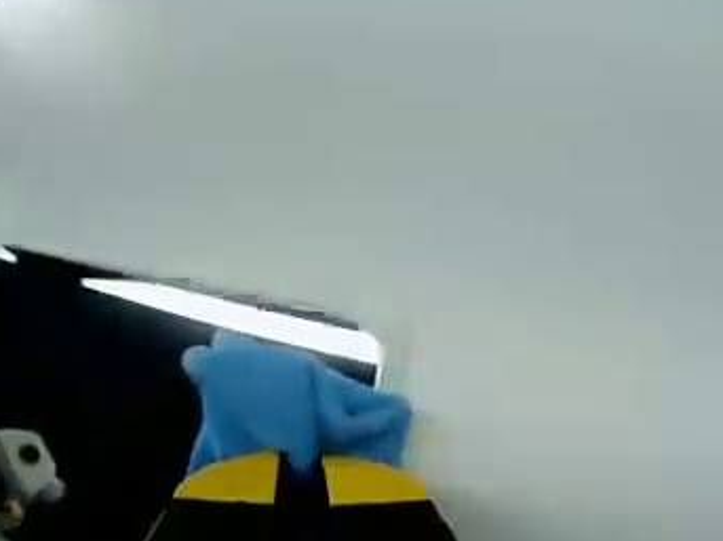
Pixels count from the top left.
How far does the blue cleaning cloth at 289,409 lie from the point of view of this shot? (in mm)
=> ~109mm.
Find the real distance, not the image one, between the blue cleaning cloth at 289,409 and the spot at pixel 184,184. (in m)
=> ~0.124m.
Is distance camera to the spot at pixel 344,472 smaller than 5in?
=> Yes.
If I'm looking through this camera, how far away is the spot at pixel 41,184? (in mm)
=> ~212mm.
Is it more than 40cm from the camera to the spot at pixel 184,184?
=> No.
